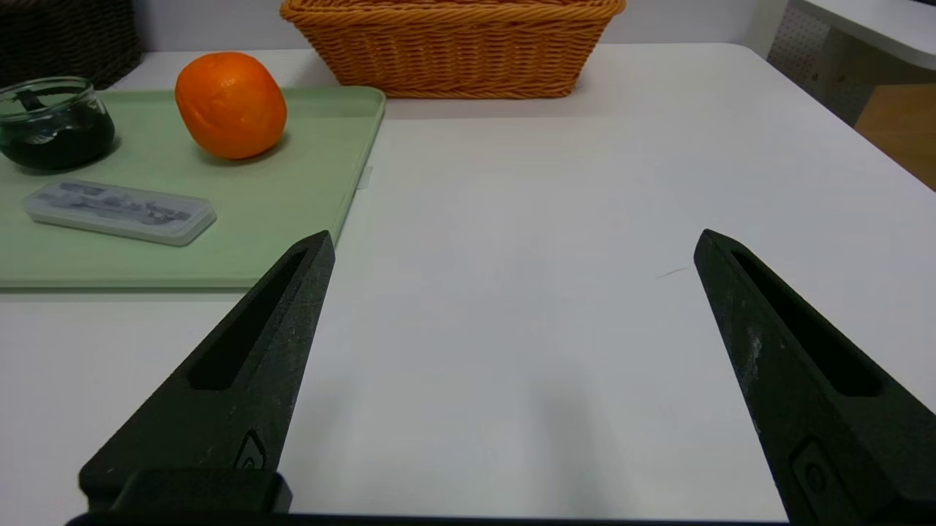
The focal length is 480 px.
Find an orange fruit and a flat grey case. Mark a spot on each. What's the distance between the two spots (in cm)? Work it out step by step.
Orange fruit: at (231, 105), depth ≈ 33.0 cm
Flat grey case: at (120, 211), depth ≈ 30.2 cm
Difference in the image plane ≈ 9.6 cm
Depth difference = 33.0 − 30.2 = 2.8 cm
Total distance = √(difference in the image plane² + depth difference²) = √(9.6² + 2.8²) = 10.0 cm
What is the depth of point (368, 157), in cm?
37.6
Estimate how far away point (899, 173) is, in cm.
34.3
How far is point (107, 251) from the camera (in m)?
0.29
